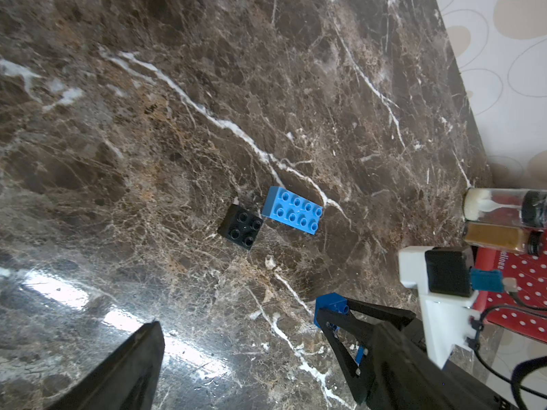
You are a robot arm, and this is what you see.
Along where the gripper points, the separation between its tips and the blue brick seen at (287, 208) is 15.2 centimetres.
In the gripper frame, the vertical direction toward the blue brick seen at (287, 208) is down.
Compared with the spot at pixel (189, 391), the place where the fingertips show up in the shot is higher.
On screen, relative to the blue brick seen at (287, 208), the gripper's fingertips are lower.
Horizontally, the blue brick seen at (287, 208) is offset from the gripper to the right.
